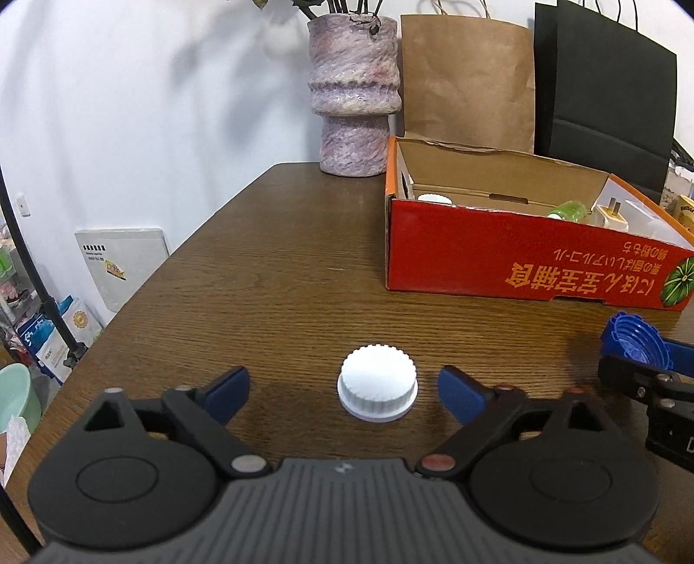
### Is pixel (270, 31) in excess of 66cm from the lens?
no

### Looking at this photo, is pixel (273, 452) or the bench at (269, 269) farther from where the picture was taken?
bench at (269, 269)

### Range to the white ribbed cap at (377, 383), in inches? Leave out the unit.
5.8

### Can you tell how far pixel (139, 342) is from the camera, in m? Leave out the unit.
0.192

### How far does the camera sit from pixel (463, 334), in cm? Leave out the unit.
19.5

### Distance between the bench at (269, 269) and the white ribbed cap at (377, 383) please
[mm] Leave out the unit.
147

